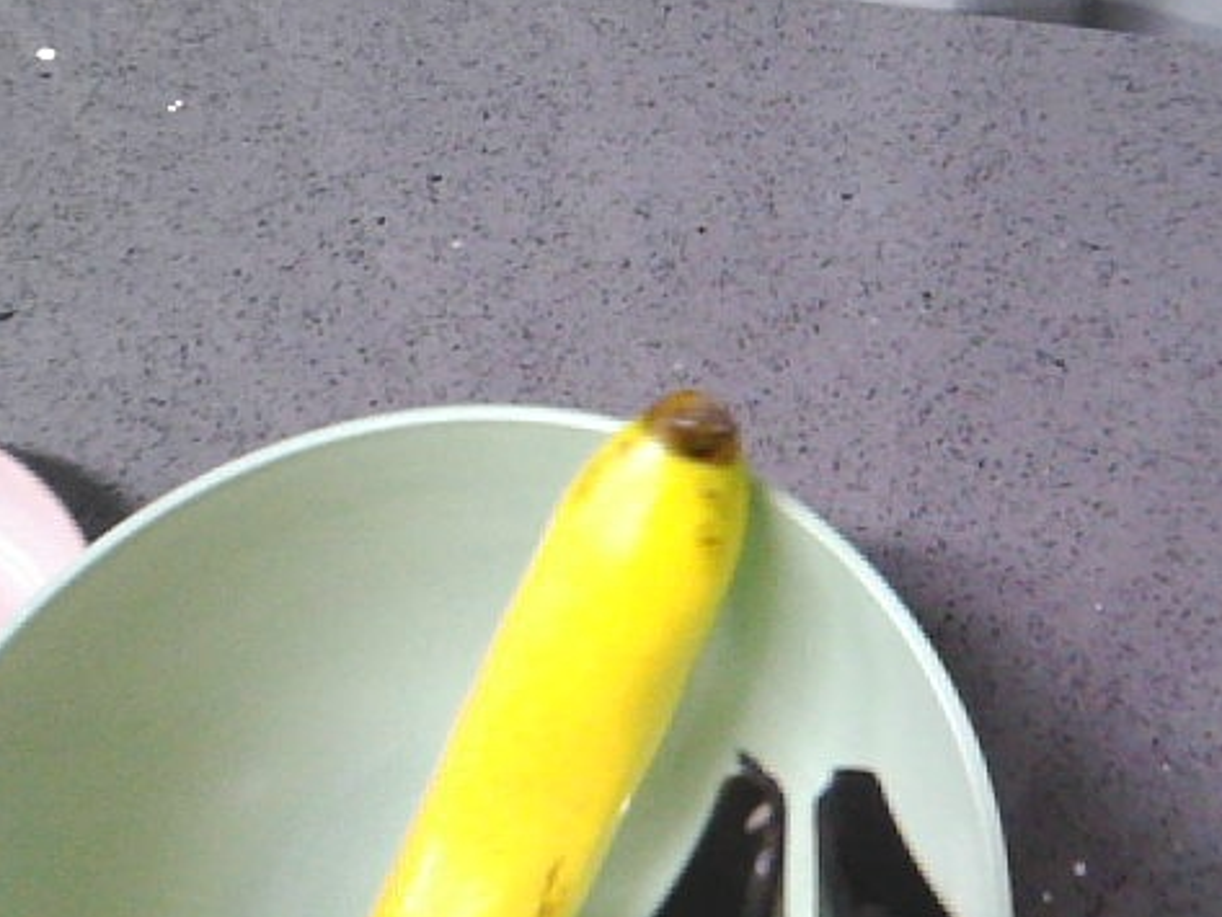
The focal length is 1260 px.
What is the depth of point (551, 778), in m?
0.238
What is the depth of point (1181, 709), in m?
0.318
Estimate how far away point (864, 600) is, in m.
0.233
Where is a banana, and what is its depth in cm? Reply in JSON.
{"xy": [608, 621], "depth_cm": 23.0}
